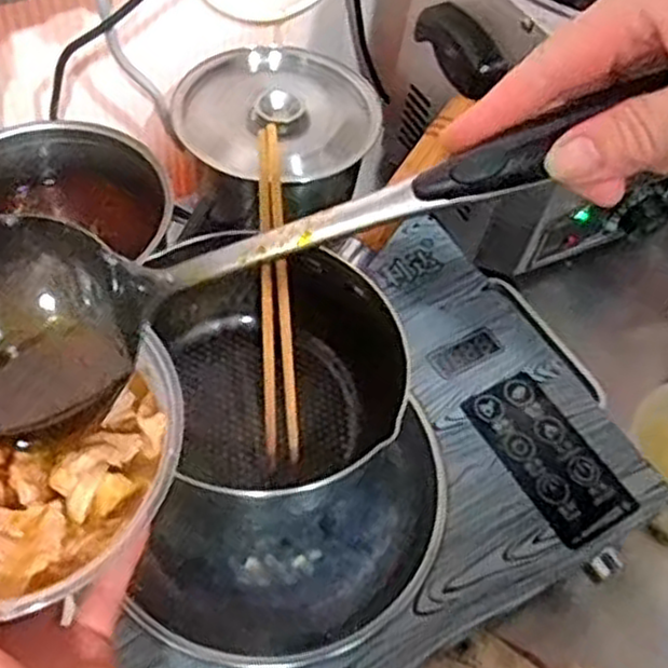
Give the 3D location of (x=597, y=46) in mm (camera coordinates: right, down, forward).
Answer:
(84, -92, 258)

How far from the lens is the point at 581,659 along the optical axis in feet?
1.845

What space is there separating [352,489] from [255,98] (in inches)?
13.47

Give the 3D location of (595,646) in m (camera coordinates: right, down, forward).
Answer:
(0.166, 0.199, 0.568)

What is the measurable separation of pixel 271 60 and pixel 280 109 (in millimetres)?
52

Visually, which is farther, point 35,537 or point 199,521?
point 199,521

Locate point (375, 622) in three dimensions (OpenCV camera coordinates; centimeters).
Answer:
(2.2, 16.2, 49.0)

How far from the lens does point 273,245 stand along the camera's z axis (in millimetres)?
314

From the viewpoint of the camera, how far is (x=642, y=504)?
1.797 ft

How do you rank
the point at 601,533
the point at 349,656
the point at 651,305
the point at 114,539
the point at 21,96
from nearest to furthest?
1. the point at 114,539
2. the point at 349,656
3. the point at 601,533
4. the point at 21,96
5. the point at 651,305

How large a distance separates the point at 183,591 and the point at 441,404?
20.8cm

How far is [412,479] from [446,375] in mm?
84

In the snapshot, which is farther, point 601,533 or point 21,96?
point 21,96

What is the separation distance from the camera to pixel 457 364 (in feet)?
1.939

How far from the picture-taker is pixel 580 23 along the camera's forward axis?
25.9 cm

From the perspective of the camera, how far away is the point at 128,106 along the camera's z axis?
2.289ft

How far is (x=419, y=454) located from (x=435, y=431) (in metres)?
0.022

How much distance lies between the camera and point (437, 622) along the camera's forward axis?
497 mm

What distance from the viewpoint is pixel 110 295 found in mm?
337

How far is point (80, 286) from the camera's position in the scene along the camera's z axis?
33.0cm

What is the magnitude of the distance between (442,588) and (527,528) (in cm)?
6.8

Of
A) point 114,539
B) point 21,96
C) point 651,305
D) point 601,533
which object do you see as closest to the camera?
point 114,539

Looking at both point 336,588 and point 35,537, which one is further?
point 336,588
